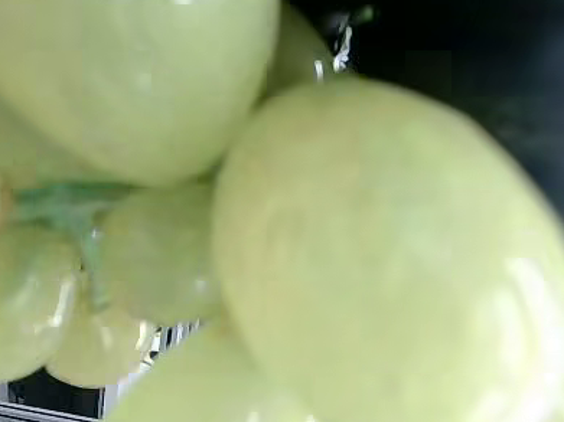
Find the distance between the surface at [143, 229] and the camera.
~0.07 metres

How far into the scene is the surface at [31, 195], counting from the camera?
~0.07 metres

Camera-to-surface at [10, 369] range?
~0.07 metres

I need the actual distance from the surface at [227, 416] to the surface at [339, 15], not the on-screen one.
~0.06 metres

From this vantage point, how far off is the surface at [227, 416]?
~0.06 metres

